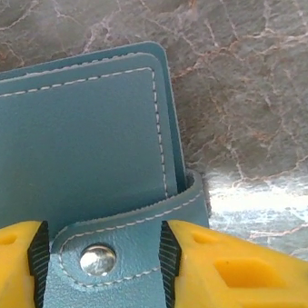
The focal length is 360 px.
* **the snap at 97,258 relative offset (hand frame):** 0.1 inches to the left / 0.3 inches down / 0.0 inches back
